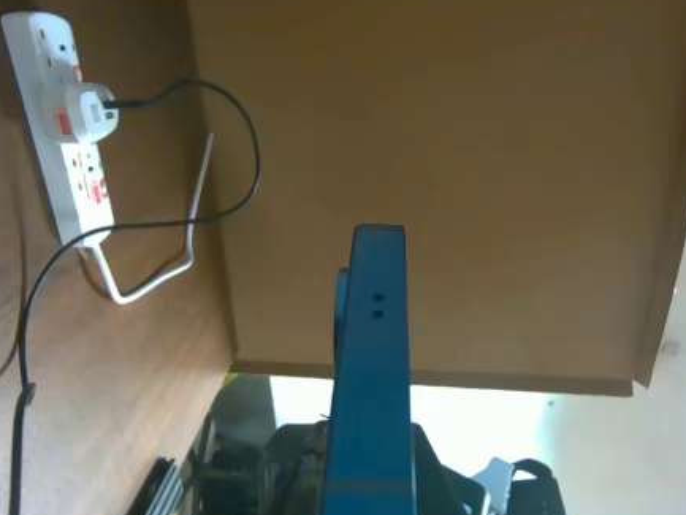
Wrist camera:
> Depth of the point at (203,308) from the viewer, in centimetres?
Measured from the camera, the point at (203,308) is 86.6 centimetres away.
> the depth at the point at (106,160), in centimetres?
The distance between the lens and the point at (106,160) is 58.6 centimetres.
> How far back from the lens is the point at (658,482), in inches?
The range from the camera to the point at (658,482) is 92.7 inches.
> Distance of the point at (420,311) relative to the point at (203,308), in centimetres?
The point at (203,308) and the point at (420,311) sit about 38.0 centimetres from each other.
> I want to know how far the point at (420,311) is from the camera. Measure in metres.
From the viewpoint of this photo, the point at (420,311) is 0.939 metres away.
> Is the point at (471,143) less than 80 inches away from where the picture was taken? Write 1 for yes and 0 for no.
1
